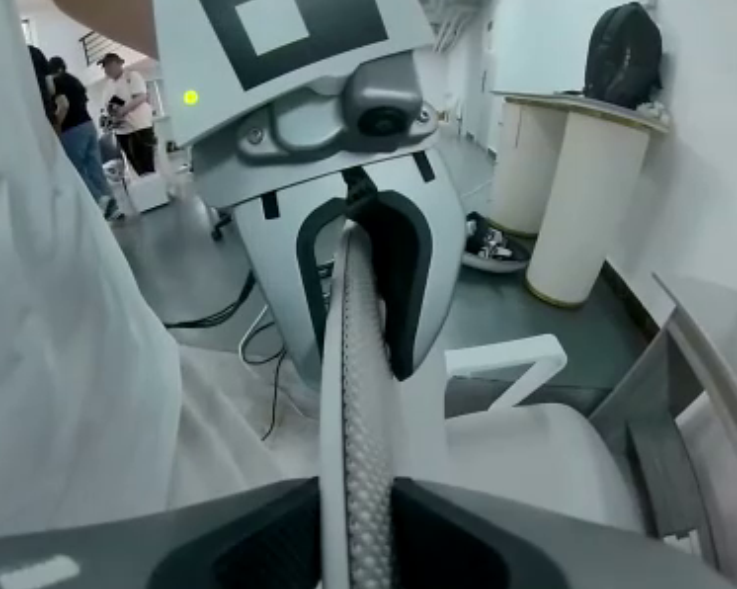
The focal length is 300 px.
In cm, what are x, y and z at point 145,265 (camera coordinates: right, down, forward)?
(-129.9, -20.0, 151.2)

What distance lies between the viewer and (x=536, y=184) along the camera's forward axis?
1455 mm

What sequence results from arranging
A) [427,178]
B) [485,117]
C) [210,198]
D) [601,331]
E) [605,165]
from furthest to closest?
[485,117] → [601,331] → [605,165] → [427,178] → [210,198]

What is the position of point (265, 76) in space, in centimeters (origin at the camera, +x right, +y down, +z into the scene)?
(-3.1, -7.0, 8.2)

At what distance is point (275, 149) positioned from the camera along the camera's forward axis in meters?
0.11

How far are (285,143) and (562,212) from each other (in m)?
1.18

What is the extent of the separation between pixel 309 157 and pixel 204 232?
198.7cm

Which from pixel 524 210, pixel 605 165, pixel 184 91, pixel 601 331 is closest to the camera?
pixel 184 91

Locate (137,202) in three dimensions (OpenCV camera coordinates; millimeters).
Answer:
(-2049, -880, 2258)

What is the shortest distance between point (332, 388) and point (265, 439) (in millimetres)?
1064

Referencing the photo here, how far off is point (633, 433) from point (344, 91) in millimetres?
1144

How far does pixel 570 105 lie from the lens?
0.80 metres

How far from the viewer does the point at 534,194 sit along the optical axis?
1.49 metres

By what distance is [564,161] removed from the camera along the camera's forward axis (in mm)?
934

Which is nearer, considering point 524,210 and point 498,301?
point 498,301

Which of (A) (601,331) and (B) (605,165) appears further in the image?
(A) (601,331)

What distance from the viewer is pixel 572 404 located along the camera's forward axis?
801 millimetres

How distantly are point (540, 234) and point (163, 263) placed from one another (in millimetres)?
1905

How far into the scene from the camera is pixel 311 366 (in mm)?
132

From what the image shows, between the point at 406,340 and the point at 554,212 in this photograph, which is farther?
the point at 554,212

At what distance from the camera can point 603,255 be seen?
3.214ft

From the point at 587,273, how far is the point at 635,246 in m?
0.35

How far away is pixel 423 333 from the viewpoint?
5.67 inches
